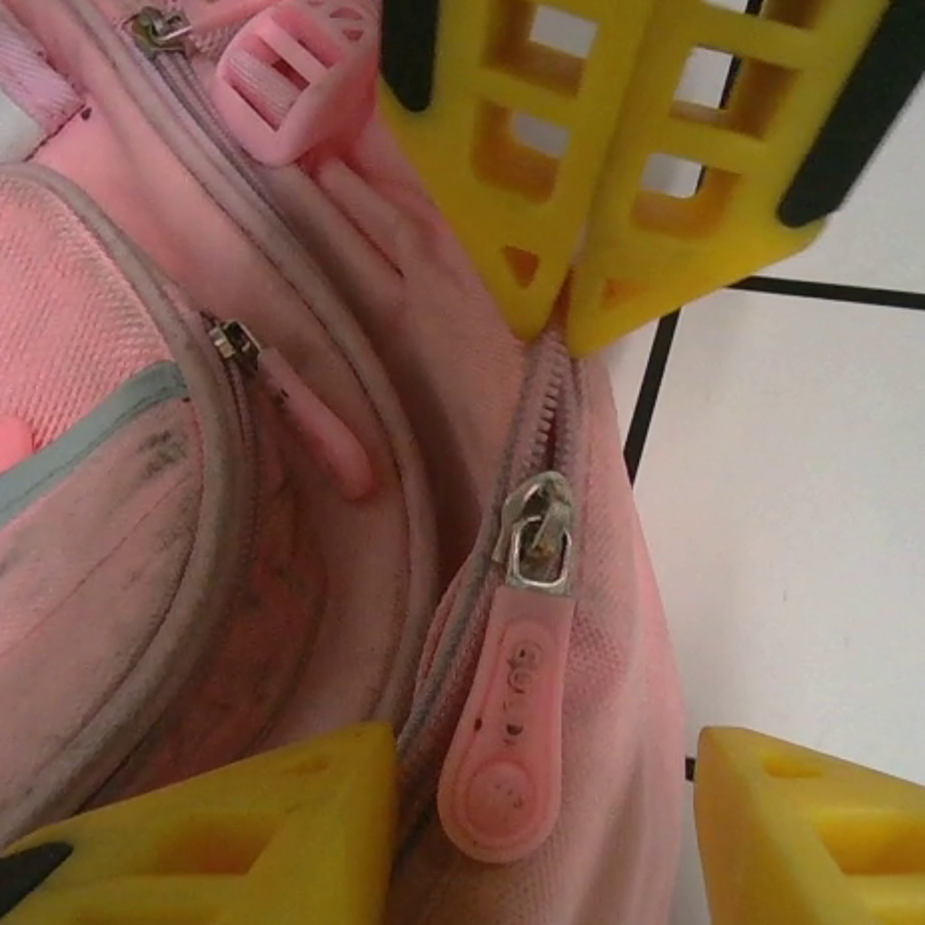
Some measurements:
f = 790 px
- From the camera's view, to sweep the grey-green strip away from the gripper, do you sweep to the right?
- No.
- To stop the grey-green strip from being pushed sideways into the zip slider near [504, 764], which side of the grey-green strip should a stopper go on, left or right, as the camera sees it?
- Right.
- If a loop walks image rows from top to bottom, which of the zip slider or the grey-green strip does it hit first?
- The grey-green strip.
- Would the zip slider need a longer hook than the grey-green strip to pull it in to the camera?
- No.
